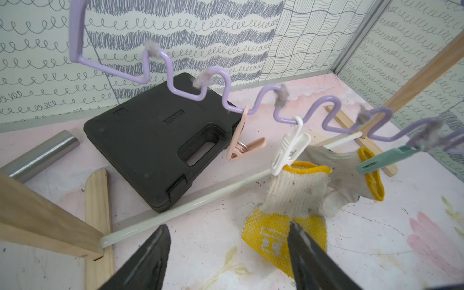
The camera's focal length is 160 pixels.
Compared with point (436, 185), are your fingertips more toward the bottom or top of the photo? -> Bottom
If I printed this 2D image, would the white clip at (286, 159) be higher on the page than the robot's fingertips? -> Yes
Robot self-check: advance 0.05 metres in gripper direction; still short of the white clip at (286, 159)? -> Yes
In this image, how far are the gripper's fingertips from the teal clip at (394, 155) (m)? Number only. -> 0.212
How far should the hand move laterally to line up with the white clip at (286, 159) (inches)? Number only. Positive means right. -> 2.5
